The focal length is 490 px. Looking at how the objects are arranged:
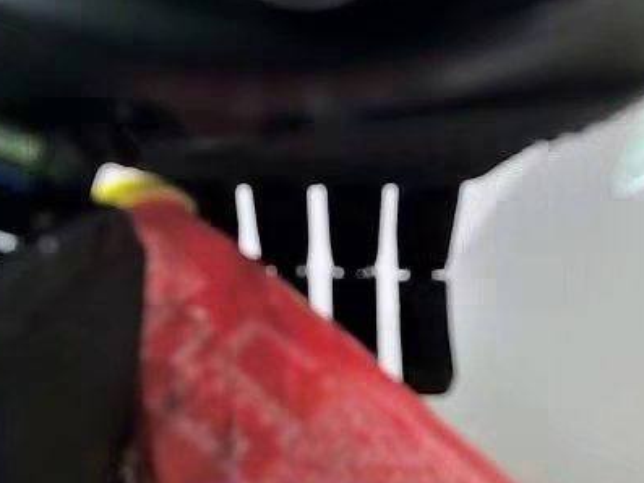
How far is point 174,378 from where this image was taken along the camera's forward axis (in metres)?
0.07

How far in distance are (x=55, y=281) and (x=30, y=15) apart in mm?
25

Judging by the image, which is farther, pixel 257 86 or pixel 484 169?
pixel 484 169

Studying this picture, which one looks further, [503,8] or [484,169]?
[484,169]

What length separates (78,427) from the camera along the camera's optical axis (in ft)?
0.20

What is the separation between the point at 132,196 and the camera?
0.09 metres

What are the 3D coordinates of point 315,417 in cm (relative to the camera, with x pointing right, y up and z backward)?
(-0.1, -2.7, -7.1)

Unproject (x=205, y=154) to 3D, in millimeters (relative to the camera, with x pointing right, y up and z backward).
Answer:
(-15, 11, -66)

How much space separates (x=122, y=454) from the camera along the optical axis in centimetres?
7.1

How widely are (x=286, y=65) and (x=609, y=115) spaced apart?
42mm

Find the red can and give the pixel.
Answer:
[357,475]

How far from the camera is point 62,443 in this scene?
60 millimetres

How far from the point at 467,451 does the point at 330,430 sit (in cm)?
2.4

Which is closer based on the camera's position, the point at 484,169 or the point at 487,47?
the point at 487,47

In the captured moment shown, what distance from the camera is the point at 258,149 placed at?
65 millimetres

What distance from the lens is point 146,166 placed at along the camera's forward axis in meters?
0.07

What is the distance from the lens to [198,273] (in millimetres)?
78
